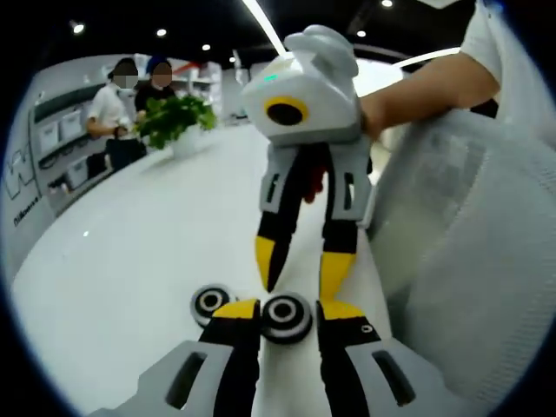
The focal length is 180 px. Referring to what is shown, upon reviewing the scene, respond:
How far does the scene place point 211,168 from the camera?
0.493 meters

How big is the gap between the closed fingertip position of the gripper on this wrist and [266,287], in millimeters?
38

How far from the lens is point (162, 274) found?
0.174m

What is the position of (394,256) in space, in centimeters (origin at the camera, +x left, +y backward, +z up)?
(-13.4, -19.1, -5.3)

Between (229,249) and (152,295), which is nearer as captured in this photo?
(152,295)

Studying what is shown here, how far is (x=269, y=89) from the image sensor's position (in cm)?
8.8

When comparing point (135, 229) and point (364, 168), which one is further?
point (135, 229)

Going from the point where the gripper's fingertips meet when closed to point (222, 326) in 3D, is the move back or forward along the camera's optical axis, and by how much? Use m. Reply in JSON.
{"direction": "back", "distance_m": 0.039}

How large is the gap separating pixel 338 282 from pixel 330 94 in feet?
0.388

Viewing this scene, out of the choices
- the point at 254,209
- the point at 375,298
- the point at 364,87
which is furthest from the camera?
the point at 364,87

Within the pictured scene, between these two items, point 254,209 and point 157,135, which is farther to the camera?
point 157,135

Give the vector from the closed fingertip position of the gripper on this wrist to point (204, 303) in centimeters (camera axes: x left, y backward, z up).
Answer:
(6.7, -1.0, -1.4)

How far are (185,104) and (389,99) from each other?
0.714 metres

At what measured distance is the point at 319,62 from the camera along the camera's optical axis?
0.265ft

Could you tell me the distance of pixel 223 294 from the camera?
0.136m

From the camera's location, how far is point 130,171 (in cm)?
66.7

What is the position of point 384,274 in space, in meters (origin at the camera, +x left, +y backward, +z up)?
(-0.120, -0.189, -0.073)

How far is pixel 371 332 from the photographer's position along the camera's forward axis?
0.063 metres

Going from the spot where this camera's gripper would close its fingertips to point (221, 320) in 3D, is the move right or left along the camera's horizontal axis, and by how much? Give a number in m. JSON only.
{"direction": "left", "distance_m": 0.037}

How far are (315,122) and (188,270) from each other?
0.192 metres

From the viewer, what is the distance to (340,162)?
0.408ft

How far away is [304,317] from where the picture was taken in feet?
0.388

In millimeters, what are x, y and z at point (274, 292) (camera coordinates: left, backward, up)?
(9, -159, -73)

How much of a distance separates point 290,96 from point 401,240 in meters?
0.200

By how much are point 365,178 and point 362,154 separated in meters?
0.018

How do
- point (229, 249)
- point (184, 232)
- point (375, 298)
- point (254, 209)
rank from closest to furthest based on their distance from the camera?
point (375, 298) → point (229, 249) → point (184, 232) → point (254, 209)
